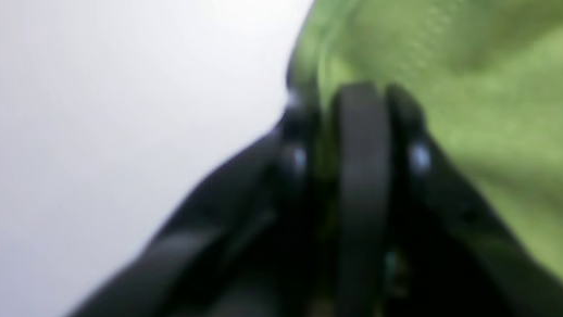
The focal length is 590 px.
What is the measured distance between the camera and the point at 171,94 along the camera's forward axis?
142 millimetres

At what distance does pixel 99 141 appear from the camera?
138 mm

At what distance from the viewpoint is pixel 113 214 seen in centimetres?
13.7

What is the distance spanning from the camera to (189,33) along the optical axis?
14.3cm

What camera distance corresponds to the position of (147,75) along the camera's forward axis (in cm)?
14.1

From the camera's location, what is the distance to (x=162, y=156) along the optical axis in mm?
140

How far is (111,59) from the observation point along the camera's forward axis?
0.462ft

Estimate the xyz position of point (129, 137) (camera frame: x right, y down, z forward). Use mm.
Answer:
(-34, -5, 139)

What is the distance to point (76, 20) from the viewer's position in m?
0.141

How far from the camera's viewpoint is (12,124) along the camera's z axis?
0.137 metres
